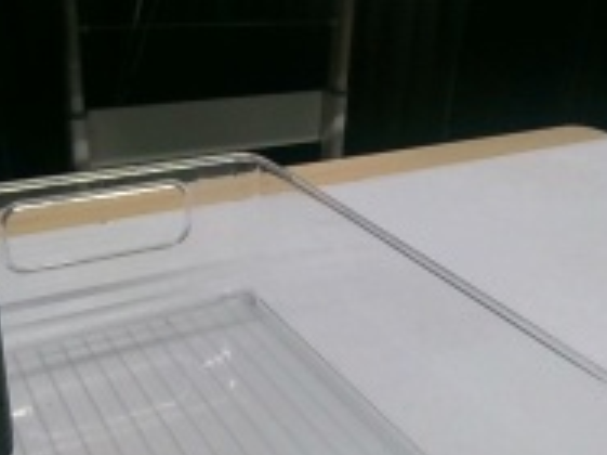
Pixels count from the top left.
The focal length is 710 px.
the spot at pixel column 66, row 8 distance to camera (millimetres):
1560
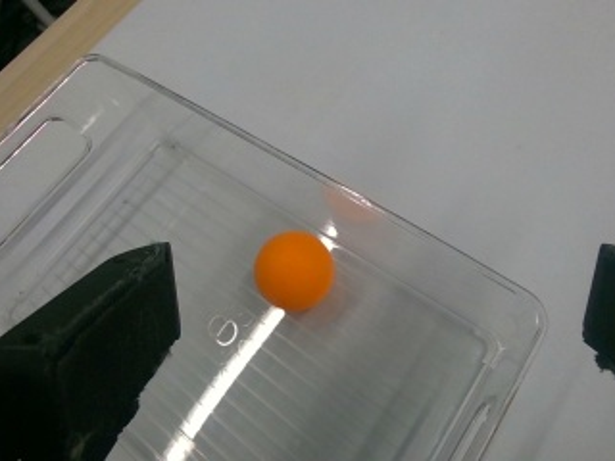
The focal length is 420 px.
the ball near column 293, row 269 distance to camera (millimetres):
203
